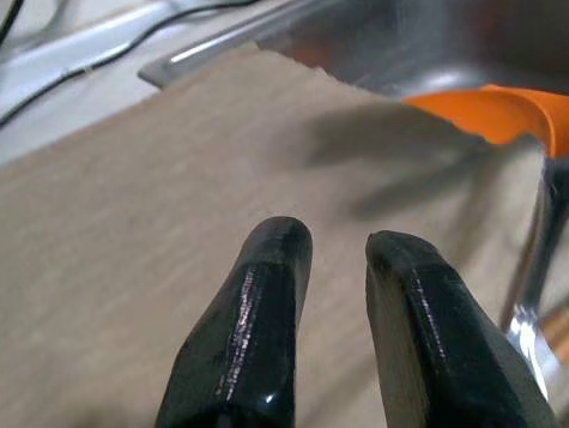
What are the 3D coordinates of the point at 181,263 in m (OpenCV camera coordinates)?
(-0.052, 0.025, 0.248)

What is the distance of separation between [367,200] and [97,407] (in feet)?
0.515

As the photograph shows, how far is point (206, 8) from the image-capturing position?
1.777 ft

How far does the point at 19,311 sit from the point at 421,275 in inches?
9.09

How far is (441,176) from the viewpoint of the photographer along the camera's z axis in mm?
258

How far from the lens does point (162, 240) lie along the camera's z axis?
26.6 cm

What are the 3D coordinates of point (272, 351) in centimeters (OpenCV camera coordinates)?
(-0.2, 1.8, 6.3)

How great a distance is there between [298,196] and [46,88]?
314mm

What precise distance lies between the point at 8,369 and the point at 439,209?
0.695 ft

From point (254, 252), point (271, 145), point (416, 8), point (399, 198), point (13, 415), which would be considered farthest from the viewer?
point (416, 8)

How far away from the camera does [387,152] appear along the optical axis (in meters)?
0.284

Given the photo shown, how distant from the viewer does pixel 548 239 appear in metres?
0.214

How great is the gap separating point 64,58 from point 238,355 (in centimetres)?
49.2

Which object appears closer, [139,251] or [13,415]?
[13,415]

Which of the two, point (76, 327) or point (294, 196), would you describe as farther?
point (294, 196)

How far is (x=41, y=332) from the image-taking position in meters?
0.229

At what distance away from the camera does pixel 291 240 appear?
91 mm

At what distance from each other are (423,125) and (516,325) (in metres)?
0.146

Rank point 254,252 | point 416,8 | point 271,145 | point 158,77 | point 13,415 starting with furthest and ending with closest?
point 416,8 > point 158,77 > point 271,145 > point 13,415 > point 254,252

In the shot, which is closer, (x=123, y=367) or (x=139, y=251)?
(x=123, y=367)

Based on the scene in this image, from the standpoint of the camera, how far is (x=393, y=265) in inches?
3.16

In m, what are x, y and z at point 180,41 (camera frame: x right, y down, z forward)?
(-0.109, -0.180, 0.506)

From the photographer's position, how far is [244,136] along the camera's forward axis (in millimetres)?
333
